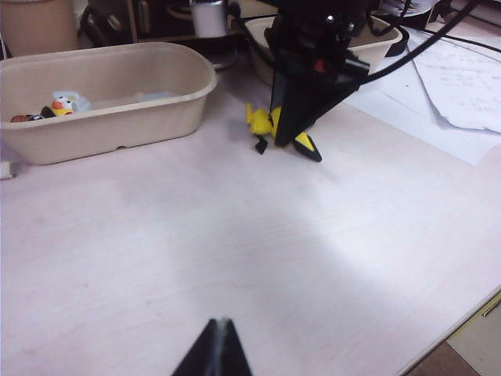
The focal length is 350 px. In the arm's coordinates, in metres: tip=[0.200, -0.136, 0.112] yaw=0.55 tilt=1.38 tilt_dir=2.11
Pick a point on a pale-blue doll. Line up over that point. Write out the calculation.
Pale-blue doll: at (82, 103)
Going straight down, the gripper lands: below the picture
Offset right in the picture ~ -0.135 m
Offset up in the picture ~ 0.220 m
Picture right, in the arm's axes = (cos(yaw), sin(yaw)) = (cos(0.55), sin(0.55)) = (0.853, 0.523)
Picture up, in the arm's axes = (-sin(yaw), cos(yaw)) = (-0.523, 0.853)
Move = offset right * picture right + offset up * picture up = -0.135 * (0.853, 0.523) + 0.220 * (-0.523, 0.853) = (-0.230, 0.117) m
Goal = tip + move = (0.200, -0.136) + (-0.230, 0.117) = (-0.030, -0.019) m
Distance to move = sqrt((-0.230)**2 + 0.117**2) = 0.258 m
Lined up before moving (within 0.02 m)? 0.258 >= 0.02, so no
